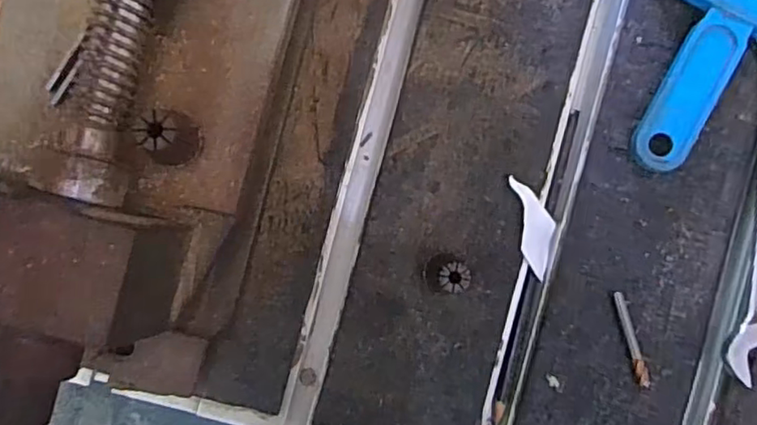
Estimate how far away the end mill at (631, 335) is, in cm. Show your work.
Opposite edges: (616, 291), (645, 388)
Real span ≈ 5.1 cm
Span in the image = √((645 − 616)² + (388 − 291)²) = 101 px
Focal length ≈ 620 px
Distance from the camera = focal length × real span ÷ span in the image = 620 × 5.1 ÷ 101 = 31.3 cm
